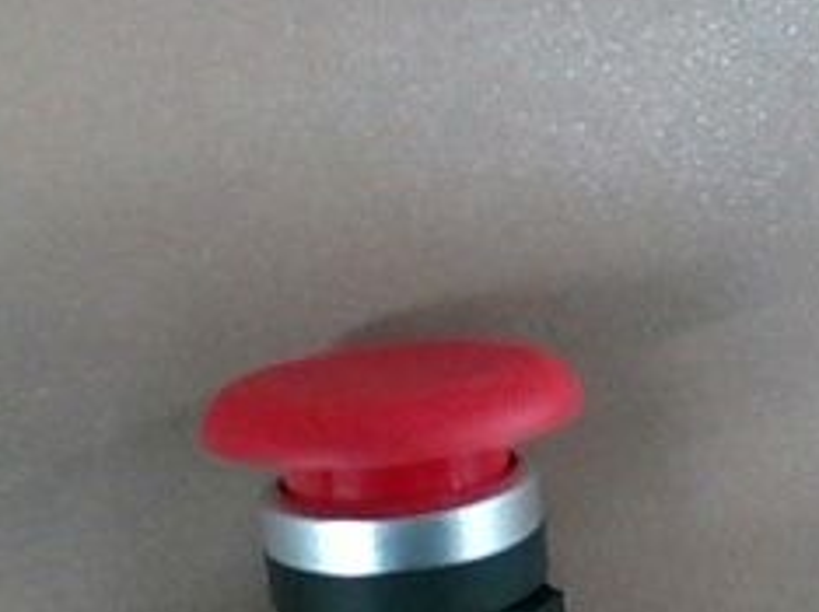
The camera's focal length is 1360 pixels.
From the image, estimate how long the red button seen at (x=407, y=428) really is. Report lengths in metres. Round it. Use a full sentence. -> Taking its longest dimension, the red button seen at (x=407, y=428) measures about 0.04 meters.
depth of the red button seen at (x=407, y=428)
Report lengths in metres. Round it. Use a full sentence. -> The red button seen at (x=407, y=428) sits 0.14 meters from the camera.
